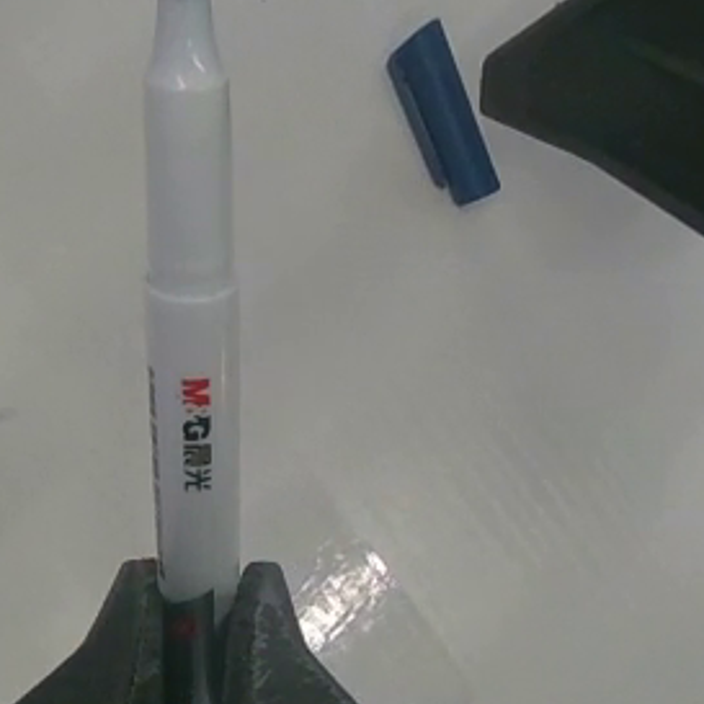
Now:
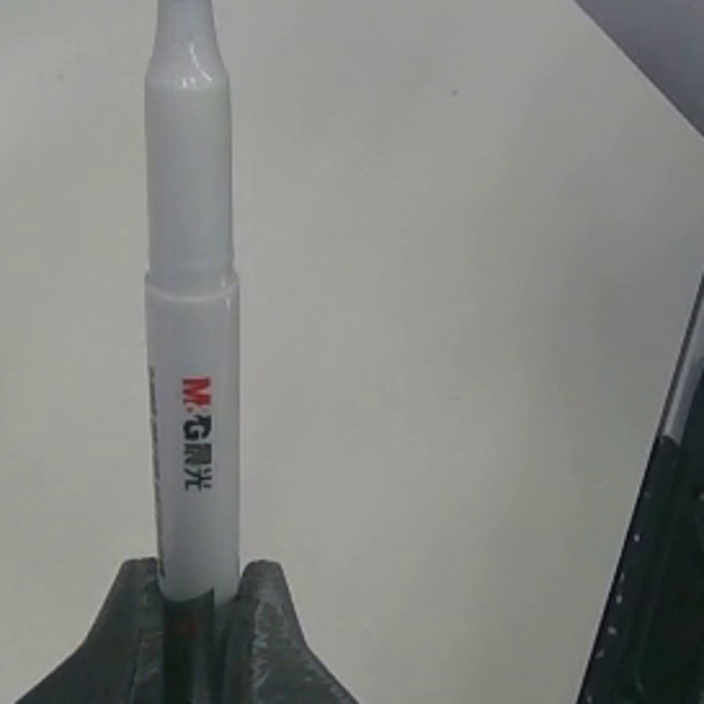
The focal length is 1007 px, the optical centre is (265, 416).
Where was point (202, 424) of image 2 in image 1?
moved
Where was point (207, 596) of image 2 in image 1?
on the gripper
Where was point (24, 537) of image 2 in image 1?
[594, 346]
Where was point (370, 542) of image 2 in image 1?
out of view
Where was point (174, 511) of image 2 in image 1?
moved
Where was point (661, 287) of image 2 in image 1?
out of view
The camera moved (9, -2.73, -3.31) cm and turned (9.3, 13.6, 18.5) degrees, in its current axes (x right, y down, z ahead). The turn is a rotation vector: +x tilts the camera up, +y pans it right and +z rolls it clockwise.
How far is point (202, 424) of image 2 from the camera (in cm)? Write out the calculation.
In image 1: it moved, so can't triangulate
Depth ≈ 11.4 cm
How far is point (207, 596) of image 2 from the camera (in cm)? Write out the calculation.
In image 1: it moves with the camera, so can't triangulate
Depth ≈ 12.7 cm
